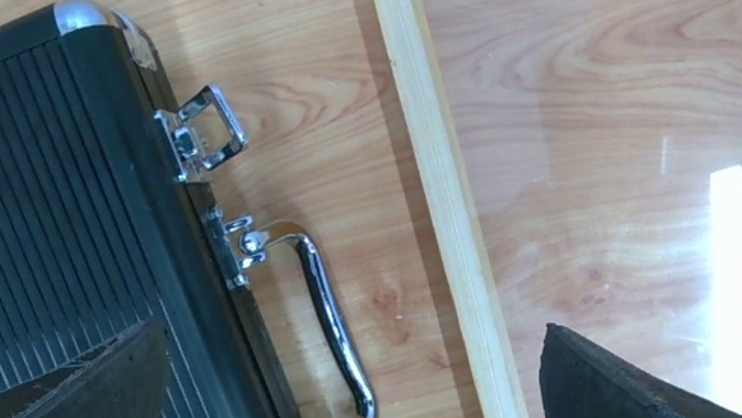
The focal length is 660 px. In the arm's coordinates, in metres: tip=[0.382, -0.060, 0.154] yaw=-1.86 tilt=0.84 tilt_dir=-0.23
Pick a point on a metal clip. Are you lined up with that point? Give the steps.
Metal clip: at (196, 158)
Spot straight below the gripper: (372, 285)
Error right in the picture ~ -0.065 m
Error up in the picture ~ 0.050 m
Picture right, in the arm's axes = (cos(yaw), sin(yaw)) = (cos(-1.86), sin(-1.86)) = (-0.285, -0.958)
Picture up, in the arm's axes = (-sin(yaw), cos(yaw)) = (0.958, -0.285)
Move = error right * picture right + error up * picture up = -0.065 * (-0.285, -0.958) + 0.050 * (0.958, -0.285) = (0.066, 0.048) m
New position = tip + move = (0.382, -0.060) + (0.066, 0.048) = (0.448, -0.012) m
Distance to move = sqrt(0.066**2 + 0.048**2) = 0.082 m
Lined up (within 0.02 m)? 0.082 >= 0.02, so no
